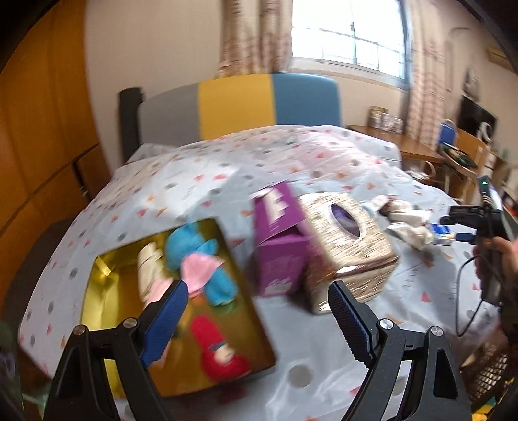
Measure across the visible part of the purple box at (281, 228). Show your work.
Physical span ≈ 16.2 cm
Edge pixels: (279, 183), (285, 293)
Span in pixels = √((285 − 279)² + (293 − 183)²) = 110 px
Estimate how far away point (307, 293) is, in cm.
27.0
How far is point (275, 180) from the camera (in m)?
0.603
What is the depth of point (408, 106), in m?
1.060
